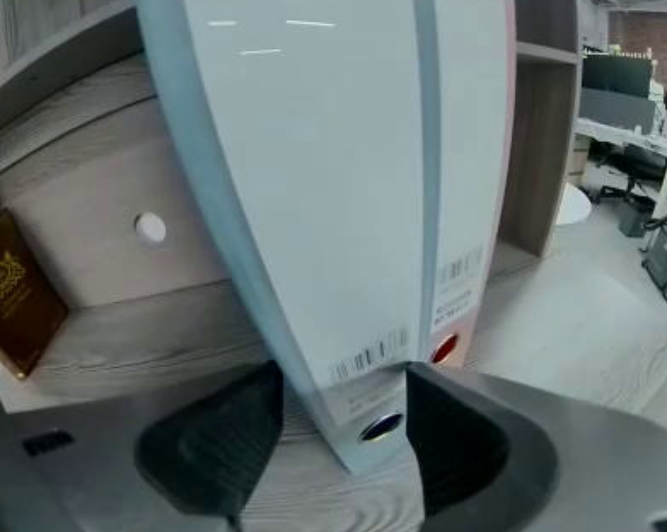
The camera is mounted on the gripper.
**Question:** What's the distance from my viewpoint to the point at (161, 242)?
A: 110 mm B: 62 mm C: 345 mm D: 195 mm
**Answer:** C

**Question:** So how far is the point at (161, 242) from the wooden shelf board at pixel (137, 326)?
A: 41 mm B: 229 mm C: 73 mm D: 129 mm
**Answer:** D

**Question:** Distance of the wooden shelf board at pixel (137, 326) from the lens?
A: 193 mm B: 334 mm
**Answer:** B

**Question:** Checking: how far is the point at (577, 319) from my camera right now?
A: 462 mm B: 227 mm C: 111 mm
**Answer:** B

**Question:** What's the depth to the point at (567, 292)?
A: 261 mm B: 544 mm
**Answer:** A

**Question:** Between the point at (495, 391) and the point at (529, 289), which is nearer the lens?
A: the point at (495, 391) B: the point at (529, 289)
**Answer:** A

**Question:** distance from camera to the point at (173, 307)?
A: 795 mm B: 362 mm C: 165 mm
**Answer:** B

